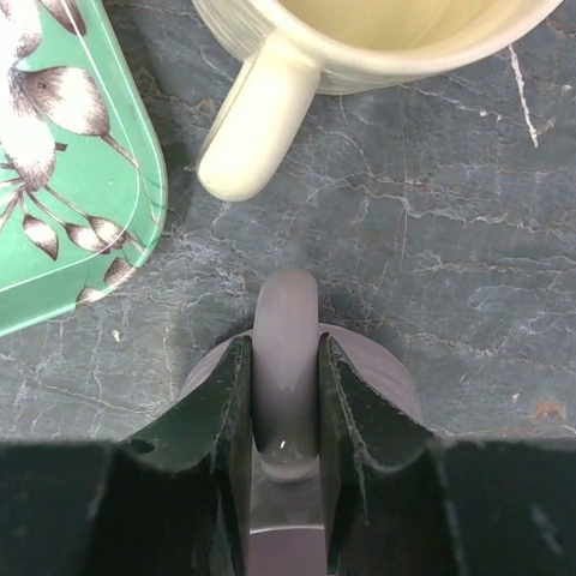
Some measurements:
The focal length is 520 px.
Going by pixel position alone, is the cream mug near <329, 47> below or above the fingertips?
above

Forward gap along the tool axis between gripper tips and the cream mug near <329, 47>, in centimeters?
2.3

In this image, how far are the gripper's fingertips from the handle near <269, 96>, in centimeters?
6.9

